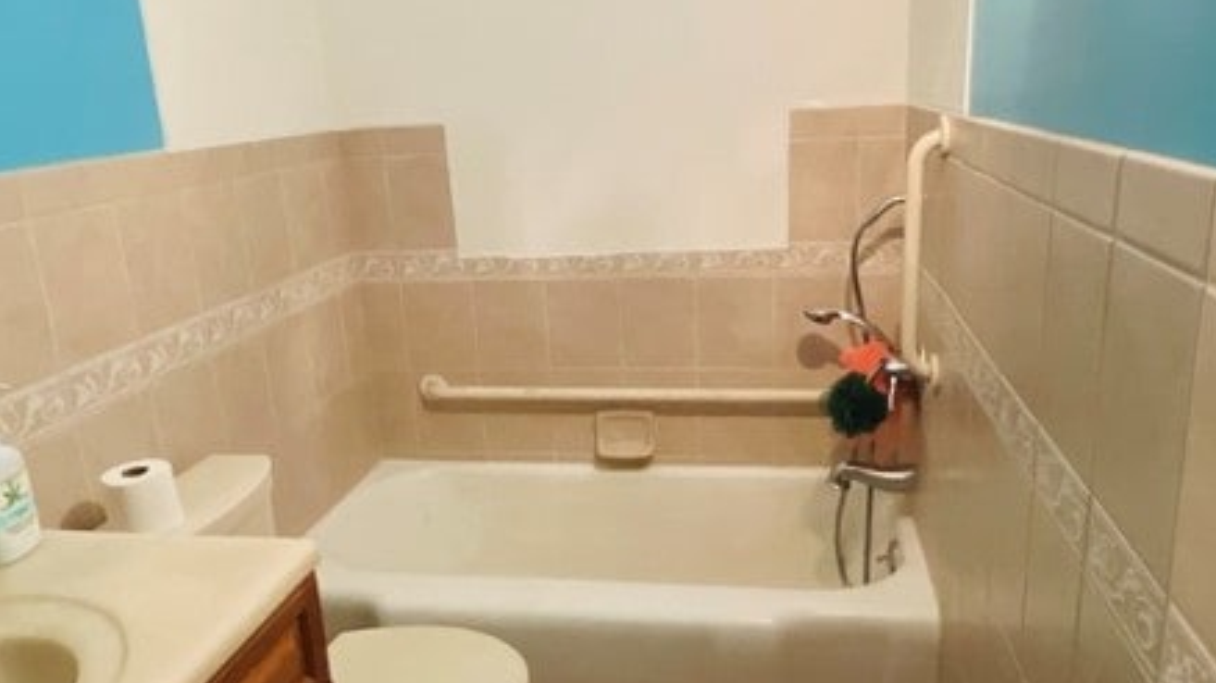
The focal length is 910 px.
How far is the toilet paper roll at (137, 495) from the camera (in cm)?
142.2
